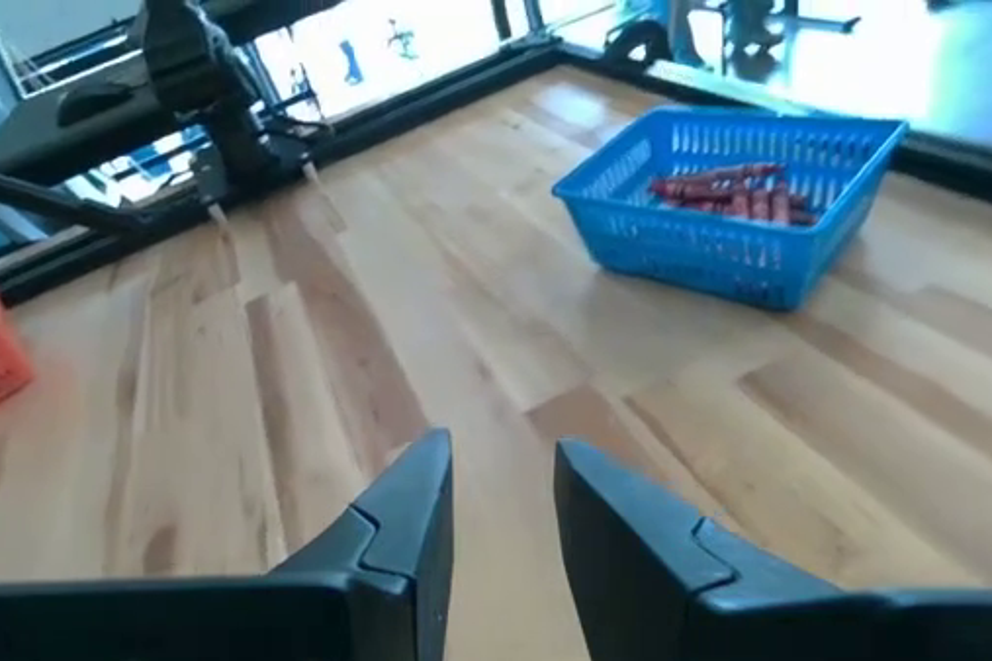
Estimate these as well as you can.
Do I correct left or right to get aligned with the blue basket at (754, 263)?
Right.
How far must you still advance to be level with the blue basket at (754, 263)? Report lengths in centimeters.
About 20.9cm.
